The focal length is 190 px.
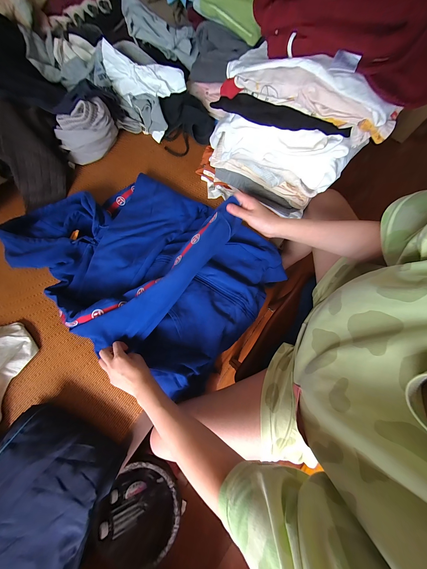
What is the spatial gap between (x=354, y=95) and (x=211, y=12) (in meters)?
0.518

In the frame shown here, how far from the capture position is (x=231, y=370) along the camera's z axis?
36.12 inches

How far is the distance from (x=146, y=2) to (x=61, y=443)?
1.202 meters

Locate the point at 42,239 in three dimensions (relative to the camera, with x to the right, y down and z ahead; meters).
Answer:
(-0.487, -0.126, 0.530)

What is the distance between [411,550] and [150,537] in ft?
2.729

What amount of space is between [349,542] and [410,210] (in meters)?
0.373

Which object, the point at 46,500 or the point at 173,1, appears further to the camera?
the point at 173,1

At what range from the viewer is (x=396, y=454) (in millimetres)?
160

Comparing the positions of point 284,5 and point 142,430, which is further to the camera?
point 142,430

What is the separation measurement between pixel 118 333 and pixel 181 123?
74.7 cm

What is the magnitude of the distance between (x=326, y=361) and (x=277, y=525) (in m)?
0.184

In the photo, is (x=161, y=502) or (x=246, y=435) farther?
(x=161, y=502)

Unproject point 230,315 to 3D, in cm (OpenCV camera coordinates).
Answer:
(4.5, 8.8, 53.4)

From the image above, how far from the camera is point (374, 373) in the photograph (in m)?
0.227

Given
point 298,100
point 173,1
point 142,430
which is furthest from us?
point 173,1

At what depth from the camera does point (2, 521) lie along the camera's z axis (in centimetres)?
33.0

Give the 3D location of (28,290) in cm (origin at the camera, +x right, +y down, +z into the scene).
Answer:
(-54.9, 1.8, 55.4)

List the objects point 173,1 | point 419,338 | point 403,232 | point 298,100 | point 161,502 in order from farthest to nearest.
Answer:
point 161,502, point 173,1, point 298,100, point 403,232, point 419,338

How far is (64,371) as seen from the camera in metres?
0.498

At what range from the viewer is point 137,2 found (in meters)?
0.586

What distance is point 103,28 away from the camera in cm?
91.1

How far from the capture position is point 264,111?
1.209 ft

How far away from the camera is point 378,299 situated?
0.774ft
